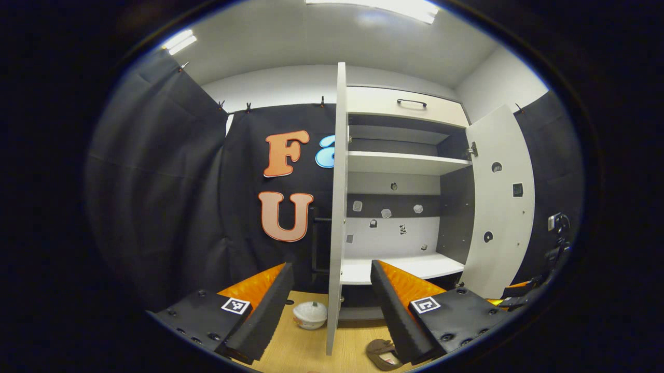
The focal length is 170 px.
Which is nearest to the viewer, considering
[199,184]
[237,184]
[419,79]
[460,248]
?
[460,248]

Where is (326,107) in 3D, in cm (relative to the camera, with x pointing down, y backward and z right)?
(-65.0, -104.4, -3.5)

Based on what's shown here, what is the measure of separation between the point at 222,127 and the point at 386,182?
1120mm

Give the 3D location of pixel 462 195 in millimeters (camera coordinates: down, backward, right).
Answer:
(30, -523, 537)

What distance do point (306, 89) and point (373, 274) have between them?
1.459 m

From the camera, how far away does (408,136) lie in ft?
2.248

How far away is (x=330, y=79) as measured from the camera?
115.3 cm

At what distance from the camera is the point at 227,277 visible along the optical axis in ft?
2.253

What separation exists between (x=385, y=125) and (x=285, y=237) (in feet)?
2.627

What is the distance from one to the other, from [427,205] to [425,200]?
29 millimetres

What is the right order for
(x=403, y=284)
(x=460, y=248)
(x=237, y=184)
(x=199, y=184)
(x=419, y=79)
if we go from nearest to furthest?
1. (x=403, y=284)
2. (x=460, y=248)
3. (x=199, y=184)
4. (x=237, y=184)
5. (x=419, y=79)

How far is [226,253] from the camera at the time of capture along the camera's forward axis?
73.6cm

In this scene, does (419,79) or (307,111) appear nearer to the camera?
(307,111)

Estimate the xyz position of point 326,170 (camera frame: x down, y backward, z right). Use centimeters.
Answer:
(-11.4, -89.9, -2.4)

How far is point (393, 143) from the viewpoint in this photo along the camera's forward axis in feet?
2.503

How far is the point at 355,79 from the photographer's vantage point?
4.751 feet

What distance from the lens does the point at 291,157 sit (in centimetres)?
92.9

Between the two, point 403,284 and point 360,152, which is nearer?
point 403,284

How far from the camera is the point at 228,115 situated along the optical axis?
3.249 feet

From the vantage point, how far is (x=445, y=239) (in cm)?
60.6

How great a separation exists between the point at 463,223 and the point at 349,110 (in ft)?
2.159

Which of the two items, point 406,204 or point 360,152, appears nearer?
point 360,152

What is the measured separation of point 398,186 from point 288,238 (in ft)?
2.112
